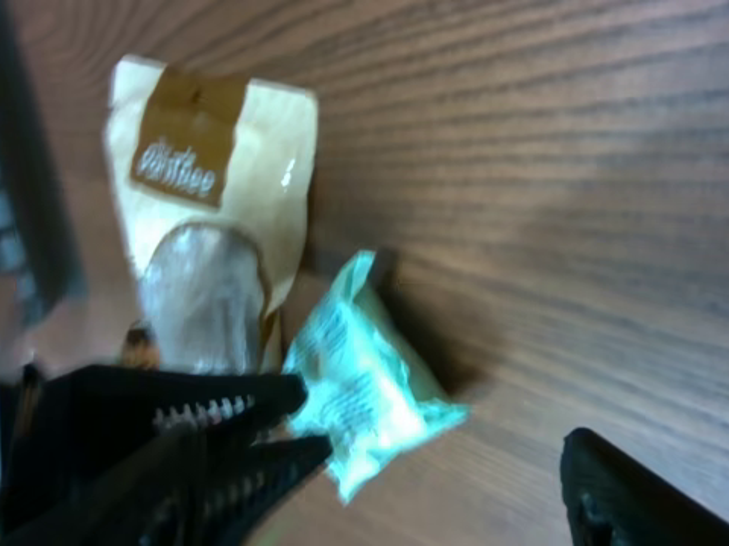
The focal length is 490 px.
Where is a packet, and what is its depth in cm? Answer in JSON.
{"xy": [380, 408], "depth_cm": 19.1}
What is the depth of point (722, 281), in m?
0.134
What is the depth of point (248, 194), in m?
0.235
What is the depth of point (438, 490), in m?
0.240
